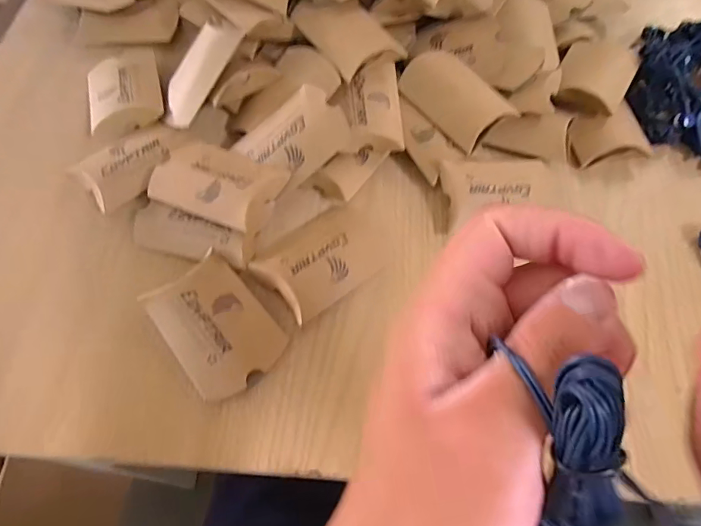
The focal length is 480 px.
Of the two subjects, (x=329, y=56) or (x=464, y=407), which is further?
(x=329, y=56)

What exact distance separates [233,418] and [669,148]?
0.39 m

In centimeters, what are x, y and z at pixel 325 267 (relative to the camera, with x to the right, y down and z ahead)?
(-1.6, 0.3, 31.0)

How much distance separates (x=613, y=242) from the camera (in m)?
0.14

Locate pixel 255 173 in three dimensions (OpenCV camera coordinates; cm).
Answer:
(-6.5, -6.1, 32.4)

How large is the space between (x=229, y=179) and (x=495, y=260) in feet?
0.72

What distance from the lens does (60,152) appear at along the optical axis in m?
0.35

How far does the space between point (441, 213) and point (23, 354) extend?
291 mm

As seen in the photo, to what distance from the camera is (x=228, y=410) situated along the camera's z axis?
277 millimetres

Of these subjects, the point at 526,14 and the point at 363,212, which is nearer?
the point at 363,212

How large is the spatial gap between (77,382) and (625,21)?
21.76 inches

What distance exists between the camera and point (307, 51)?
36.1cm

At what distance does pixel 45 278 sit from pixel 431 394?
0.30 meters

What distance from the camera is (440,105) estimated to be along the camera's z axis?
0.37m

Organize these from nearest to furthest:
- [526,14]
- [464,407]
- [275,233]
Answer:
[464,407], [275,233], [526,14]

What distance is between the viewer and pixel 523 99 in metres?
0.37

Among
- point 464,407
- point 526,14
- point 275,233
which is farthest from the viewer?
point 526,14

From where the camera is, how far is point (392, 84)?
37.0cm

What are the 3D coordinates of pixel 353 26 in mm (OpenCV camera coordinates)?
(2, -182, 366)

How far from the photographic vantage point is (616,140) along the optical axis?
0.37 meters

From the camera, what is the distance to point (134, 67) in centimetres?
38.7

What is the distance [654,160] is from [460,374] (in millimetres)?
346
